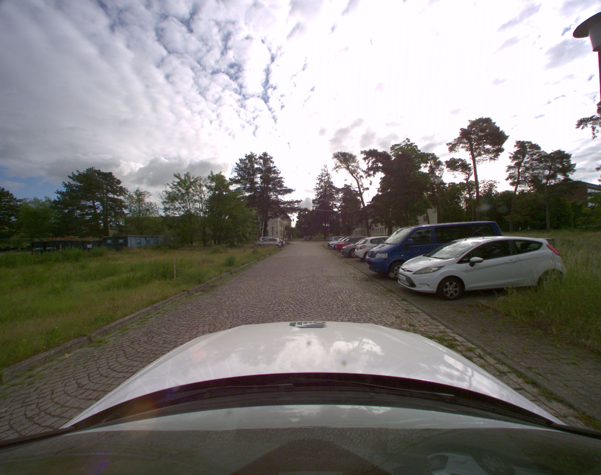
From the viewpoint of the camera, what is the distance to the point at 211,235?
29326 millimetres

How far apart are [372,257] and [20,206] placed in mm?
92209

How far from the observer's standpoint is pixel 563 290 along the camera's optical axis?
3.75m

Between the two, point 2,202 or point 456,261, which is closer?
point 456,261

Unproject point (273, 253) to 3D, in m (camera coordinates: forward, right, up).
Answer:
(22.70, -3.16, -1.73)

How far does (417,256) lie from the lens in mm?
6864

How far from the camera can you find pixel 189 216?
2695 cm

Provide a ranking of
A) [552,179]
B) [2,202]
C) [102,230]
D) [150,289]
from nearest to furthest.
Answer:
[150,289] → [552,179] → [102,230] → [2,202]

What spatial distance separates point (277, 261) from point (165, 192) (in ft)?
73.1

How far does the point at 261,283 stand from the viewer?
25.0ft

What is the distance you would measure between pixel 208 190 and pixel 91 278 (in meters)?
21.9

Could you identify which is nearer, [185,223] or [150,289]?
[150,289]

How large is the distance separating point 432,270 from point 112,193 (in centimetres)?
7330

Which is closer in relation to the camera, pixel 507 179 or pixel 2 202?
pixel 507 179

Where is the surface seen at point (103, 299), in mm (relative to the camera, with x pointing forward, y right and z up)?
(5635, -5033, -1552)

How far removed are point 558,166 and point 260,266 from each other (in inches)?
2431

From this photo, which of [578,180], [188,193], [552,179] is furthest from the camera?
[552,179]

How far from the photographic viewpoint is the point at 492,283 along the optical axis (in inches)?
218

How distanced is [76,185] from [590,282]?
72.0 metres

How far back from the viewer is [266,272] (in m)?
9.90

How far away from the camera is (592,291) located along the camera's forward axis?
3.83 meters

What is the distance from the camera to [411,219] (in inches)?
1711

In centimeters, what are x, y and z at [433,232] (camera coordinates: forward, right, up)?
(802, 458, 14)
